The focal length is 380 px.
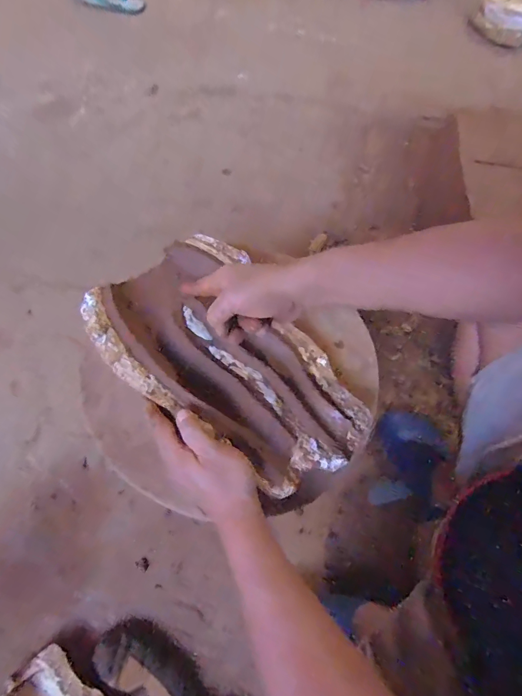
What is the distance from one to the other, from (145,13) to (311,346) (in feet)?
5.355

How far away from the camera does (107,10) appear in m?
1.398

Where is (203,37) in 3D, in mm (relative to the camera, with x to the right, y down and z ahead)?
(-226, -1209, 1509)

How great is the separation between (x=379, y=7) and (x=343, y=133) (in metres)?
0.910

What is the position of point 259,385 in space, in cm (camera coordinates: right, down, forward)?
(-0.2, 4.5, 44.4)

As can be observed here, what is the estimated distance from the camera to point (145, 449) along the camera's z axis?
17.22 inches

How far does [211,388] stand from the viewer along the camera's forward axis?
0.435 metres

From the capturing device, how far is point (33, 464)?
2.197ft

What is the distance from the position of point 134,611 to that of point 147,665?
7.4 centimetres

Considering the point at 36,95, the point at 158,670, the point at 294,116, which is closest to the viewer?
the point at 158,670

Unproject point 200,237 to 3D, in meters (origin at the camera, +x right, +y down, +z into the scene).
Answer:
(-0.086, -0.155, 0.540)

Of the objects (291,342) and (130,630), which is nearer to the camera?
(291,342)

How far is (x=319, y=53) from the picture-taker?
4.837 feet

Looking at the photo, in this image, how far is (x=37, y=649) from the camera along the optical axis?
54.8 centimetres

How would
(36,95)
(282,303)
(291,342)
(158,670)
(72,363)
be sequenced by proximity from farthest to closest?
(36,95)
(72,363)
(158,670)
(291,342)
(282,303)

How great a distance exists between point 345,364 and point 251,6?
155.6 centimetres

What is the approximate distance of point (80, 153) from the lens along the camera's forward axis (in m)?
0.941

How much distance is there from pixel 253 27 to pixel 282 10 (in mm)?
122

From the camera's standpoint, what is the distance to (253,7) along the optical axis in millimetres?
1422

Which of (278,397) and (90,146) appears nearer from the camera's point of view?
(278,397)

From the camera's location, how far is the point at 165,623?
0.585m

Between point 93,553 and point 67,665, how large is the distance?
146 millimetres

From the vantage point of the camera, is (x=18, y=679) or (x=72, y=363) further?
(x=72, y=363)
